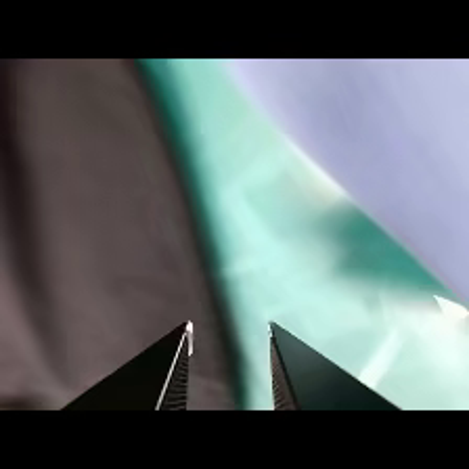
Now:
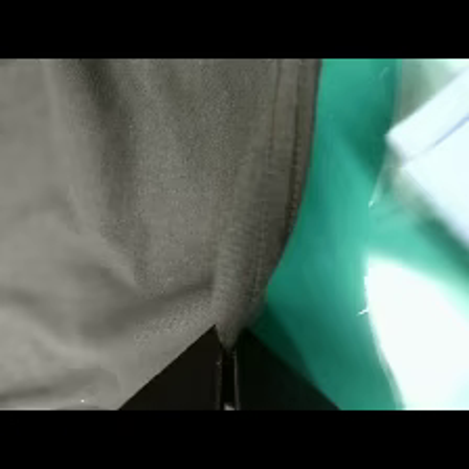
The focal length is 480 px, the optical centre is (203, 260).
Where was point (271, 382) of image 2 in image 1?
on the gripper
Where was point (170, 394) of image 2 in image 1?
on the gripper
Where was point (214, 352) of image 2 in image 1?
on the gripper
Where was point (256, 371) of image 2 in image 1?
on the gripper
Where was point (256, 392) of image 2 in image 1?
on the gripper
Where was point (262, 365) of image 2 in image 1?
on the gripper
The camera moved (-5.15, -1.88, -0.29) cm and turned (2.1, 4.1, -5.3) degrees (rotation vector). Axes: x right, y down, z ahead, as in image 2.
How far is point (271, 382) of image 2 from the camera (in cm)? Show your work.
Match in image 1: it moves with the camera, so can't triangulate
Depth by eye ≈ 11.7 cm
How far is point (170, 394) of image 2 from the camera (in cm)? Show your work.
Match in image 1: it moves with the camera, so can't triangulate
Depth by eye ≈ 11.1 cm
